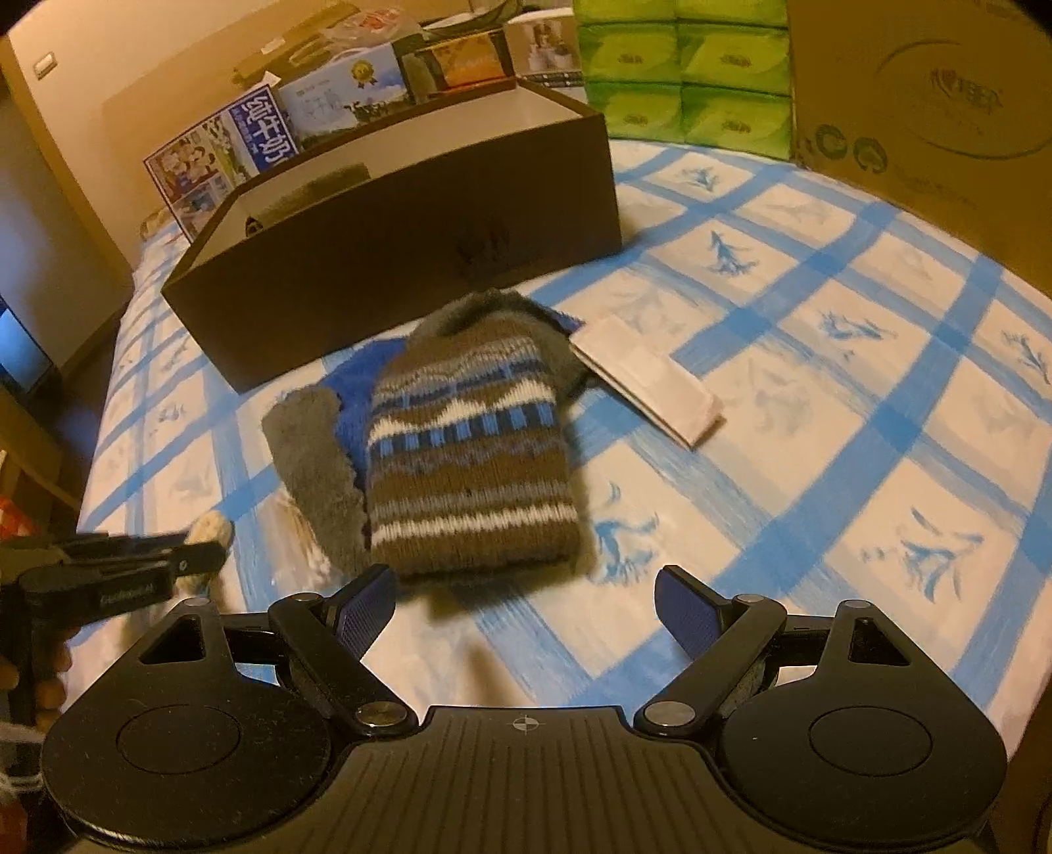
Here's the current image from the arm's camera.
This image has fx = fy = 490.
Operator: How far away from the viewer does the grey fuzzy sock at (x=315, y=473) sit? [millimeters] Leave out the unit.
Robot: 230
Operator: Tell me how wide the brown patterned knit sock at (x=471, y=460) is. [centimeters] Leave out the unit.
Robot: 8.7
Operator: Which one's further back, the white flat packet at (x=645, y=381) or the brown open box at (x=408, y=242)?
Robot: brown open box
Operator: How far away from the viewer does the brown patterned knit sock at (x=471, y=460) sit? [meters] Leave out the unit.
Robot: 0.209
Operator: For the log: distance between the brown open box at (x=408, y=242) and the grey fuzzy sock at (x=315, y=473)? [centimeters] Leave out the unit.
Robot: 17.7
